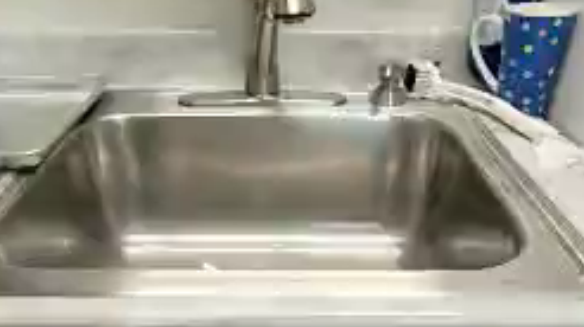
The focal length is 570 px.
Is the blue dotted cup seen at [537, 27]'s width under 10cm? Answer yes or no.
yes

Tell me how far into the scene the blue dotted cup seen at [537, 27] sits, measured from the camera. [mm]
730

